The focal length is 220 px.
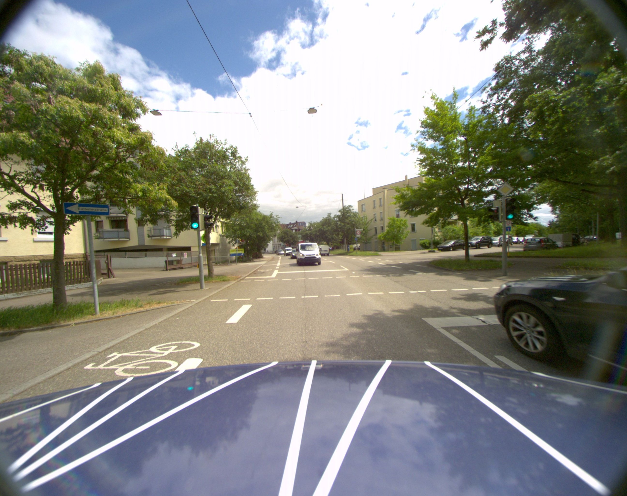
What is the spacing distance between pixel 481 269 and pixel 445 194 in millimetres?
6179

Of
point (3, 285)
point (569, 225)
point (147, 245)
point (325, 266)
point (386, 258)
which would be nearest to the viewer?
point (3, 285)

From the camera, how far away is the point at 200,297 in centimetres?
782

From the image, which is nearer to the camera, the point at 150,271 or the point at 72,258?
the point at 72,258

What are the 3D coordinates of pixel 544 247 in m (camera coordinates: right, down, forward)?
(22.07, -0.25, 21.13)

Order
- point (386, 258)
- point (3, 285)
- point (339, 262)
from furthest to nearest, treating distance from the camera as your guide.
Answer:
point (386, 258)
point (339, 262)
point (3, 285)

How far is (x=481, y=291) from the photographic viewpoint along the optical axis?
24.9ft

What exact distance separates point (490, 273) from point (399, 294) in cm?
698

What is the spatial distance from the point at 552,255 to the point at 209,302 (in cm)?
2293

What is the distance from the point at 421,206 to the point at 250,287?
11.5 meters

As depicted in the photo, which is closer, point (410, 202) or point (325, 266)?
point (410, 202)

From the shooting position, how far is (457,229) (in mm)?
35060

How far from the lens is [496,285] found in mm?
8395

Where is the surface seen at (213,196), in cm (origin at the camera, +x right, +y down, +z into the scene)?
(-454, -244, 986)

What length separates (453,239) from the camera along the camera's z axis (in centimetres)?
4525

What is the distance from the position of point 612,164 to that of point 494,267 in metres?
8.31

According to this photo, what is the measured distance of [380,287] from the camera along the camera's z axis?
29.5 ft

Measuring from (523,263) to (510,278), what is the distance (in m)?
6.16

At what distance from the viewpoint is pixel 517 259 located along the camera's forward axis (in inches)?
658

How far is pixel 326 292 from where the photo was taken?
27.3ft

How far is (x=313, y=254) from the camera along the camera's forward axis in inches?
719

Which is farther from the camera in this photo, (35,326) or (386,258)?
(386,258)

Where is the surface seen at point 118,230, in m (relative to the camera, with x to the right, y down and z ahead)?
(-22.00, -2.26, 24.66)
